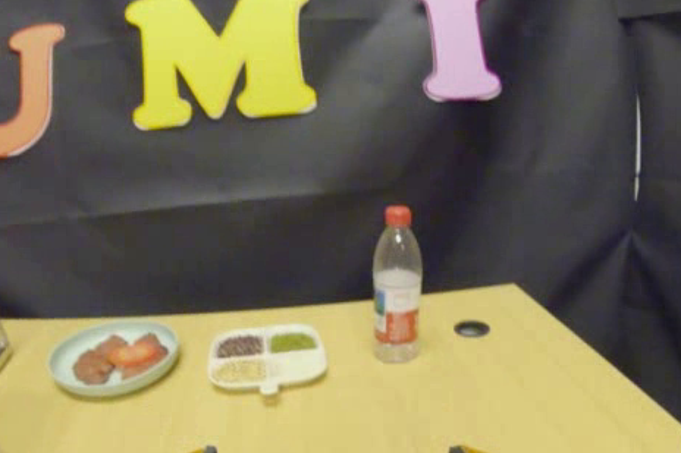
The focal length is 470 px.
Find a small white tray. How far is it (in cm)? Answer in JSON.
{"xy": [294, 365], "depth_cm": 60.6}
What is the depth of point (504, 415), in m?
0.491
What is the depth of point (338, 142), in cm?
89.6
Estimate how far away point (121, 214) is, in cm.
84.6
